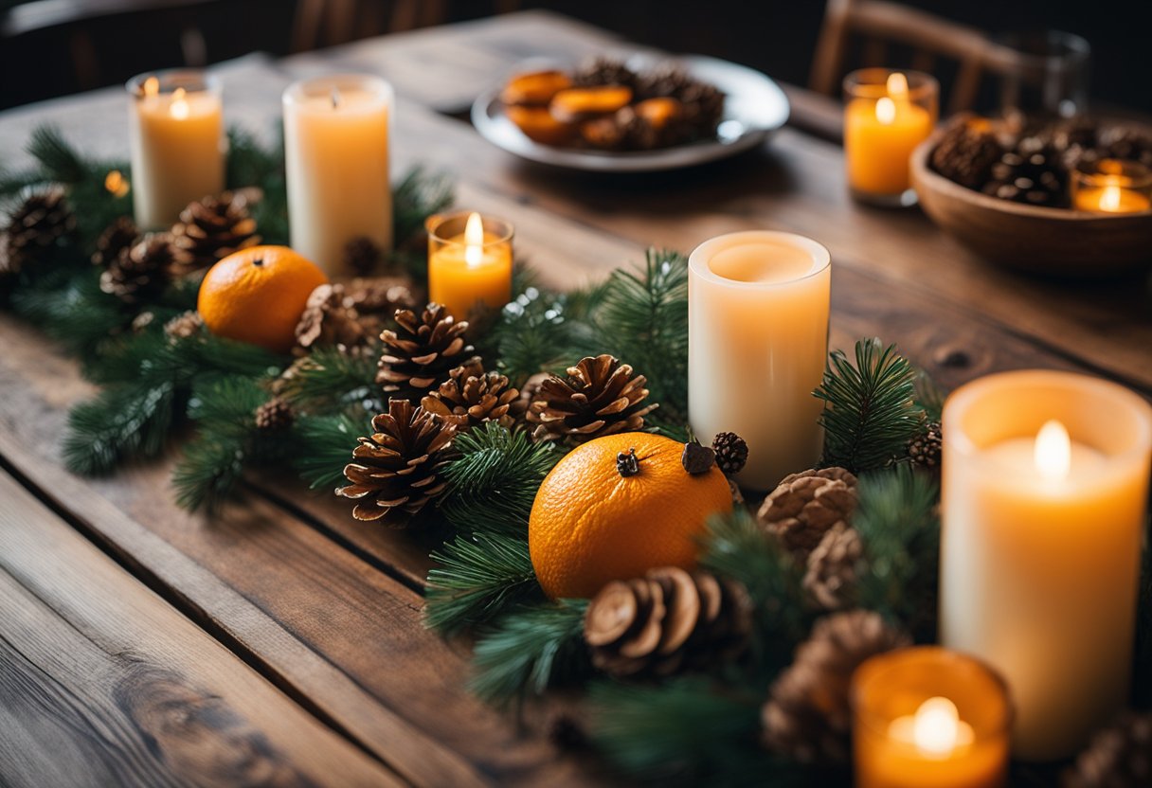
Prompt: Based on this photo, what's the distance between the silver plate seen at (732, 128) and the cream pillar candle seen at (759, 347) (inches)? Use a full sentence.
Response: The silver plate seen at (732, 128) and the cream pillar candle seen at (759, 347) are 21.9 in apart.

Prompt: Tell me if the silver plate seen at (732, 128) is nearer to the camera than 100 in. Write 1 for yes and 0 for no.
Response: 1

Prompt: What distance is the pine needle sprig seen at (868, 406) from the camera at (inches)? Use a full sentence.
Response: The distance between the lens and the pine needle sprig seen at (868, 406) is 34.3 in.

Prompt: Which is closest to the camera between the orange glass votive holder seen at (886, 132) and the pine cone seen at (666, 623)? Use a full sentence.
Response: Of the orange glass votive holder seen at (886, 132) and the pine cone seen at (666, 623), the shallower in depth is the pine cone.

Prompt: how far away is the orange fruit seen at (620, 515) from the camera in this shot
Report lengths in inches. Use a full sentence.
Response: The image puts the orange fruit seen at (620, 515) at a depth of 31.7 in.

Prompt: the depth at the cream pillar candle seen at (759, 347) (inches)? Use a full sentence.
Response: In camera coordinates, the cream pillar candle seen at (759, 347) has a depth of 34.2 in.

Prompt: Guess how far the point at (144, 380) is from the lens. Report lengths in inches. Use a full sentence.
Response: The point at (144, 380) lies at roughly 40.8 in from the camera.

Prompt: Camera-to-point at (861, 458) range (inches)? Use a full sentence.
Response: From the viewpoint of this photo, the point at (861, 458) is 34.8 in away.

